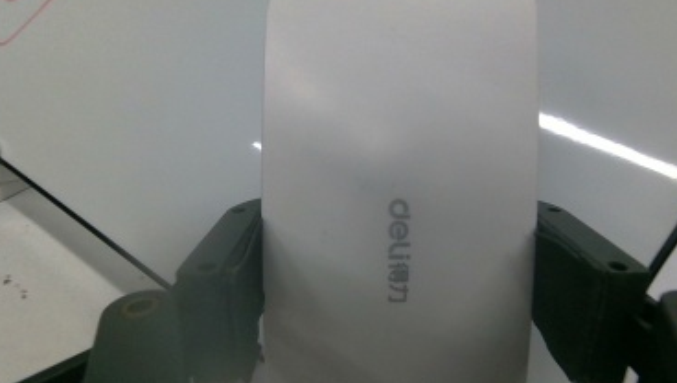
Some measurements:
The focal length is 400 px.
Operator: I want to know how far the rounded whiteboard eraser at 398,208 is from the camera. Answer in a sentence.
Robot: The camera is 8.3 cm from the rounded whiteboard eraser at 398,208.
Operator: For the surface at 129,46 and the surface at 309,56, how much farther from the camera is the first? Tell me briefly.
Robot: 9.9 cm, approximately.
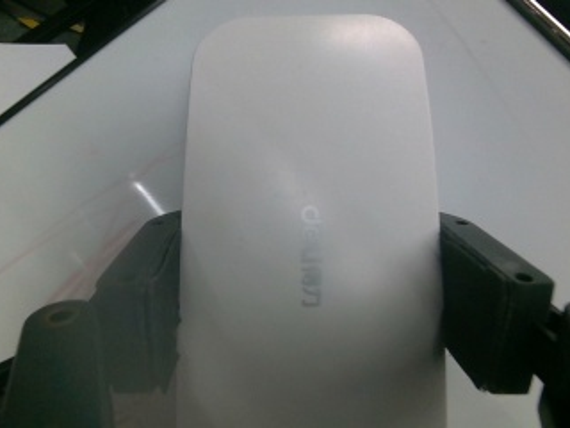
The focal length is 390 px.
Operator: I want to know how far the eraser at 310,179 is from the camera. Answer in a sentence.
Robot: The camera is 8.9 cm from the eraser at 310,179.
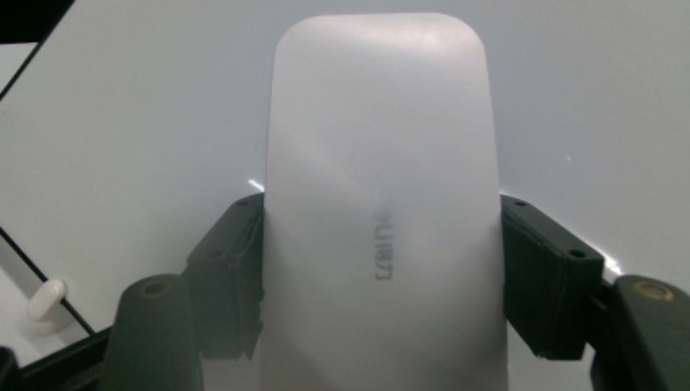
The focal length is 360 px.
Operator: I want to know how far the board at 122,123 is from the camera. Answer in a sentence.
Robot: The camera is 19.6 cm from the board at 122,123.
